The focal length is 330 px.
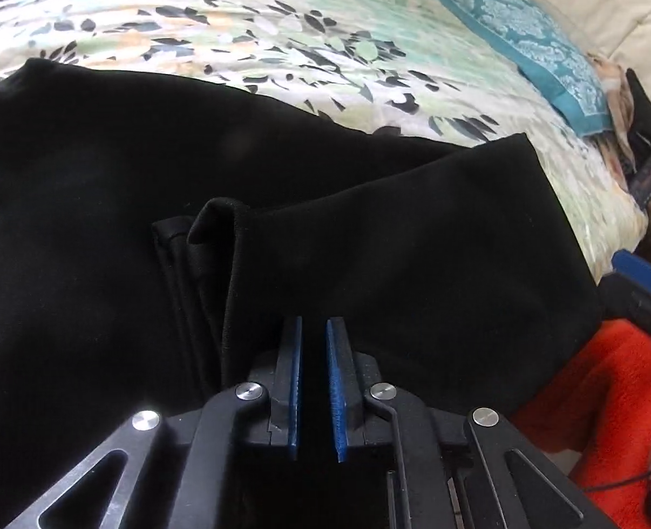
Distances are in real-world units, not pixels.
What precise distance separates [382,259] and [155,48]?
0.23 metres

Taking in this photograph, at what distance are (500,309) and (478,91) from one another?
34.2cm

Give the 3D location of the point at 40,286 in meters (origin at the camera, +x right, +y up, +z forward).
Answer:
(-0.102, -0.010, 0.088)

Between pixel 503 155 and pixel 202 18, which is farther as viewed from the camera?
pixel 202 18

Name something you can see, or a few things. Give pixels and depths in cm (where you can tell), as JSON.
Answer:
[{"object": "red rug", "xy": [609, 422]}, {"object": "floral bed cover", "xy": [256, 20], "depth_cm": 26.2}, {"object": "teal patterned pillow", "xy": [516, 25], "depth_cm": 57.7}]

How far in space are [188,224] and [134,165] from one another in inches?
1.51

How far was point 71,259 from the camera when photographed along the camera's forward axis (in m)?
0.10

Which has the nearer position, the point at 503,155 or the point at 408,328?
the point at 408,328

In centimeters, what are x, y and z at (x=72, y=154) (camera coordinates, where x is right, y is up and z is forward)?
(-11.0, 4.6, 10.8)

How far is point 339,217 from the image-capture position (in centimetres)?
14.4

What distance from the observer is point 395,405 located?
7.4 cm

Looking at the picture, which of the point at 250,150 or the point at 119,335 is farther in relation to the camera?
the point at 250,150

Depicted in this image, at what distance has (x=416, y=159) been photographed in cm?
20.2

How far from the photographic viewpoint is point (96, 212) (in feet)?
0.35

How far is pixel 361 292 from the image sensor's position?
0.456 feet

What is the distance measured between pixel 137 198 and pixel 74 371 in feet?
0.24

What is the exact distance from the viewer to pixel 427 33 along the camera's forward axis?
1.432ft

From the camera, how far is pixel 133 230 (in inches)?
4.47
